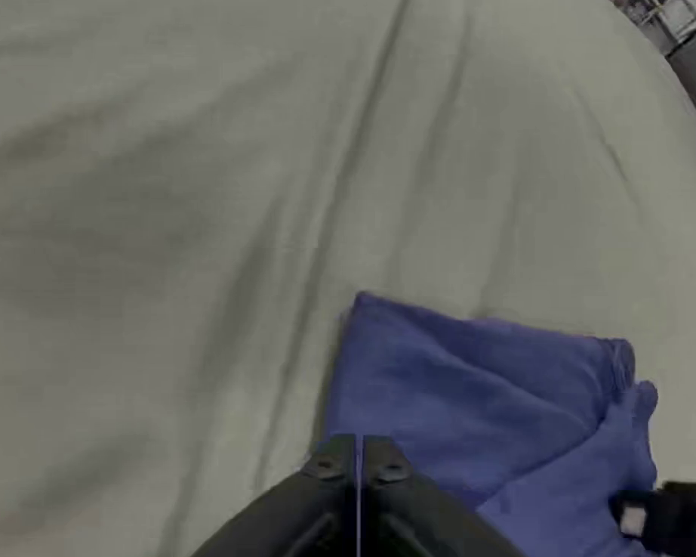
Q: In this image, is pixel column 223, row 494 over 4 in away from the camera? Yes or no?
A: Yes.
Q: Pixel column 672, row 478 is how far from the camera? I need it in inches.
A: Roughly 12.3 in.
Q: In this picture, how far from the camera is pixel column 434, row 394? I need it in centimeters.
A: Roughly 22.1 cm.
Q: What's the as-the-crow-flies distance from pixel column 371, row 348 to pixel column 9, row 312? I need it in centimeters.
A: Roughly 17.4 cm.
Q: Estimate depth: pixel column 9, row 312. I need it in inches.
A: Roughly 5.9 in.
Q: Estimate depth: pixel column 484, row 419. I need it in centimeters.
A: Roughly 22.7 cm.
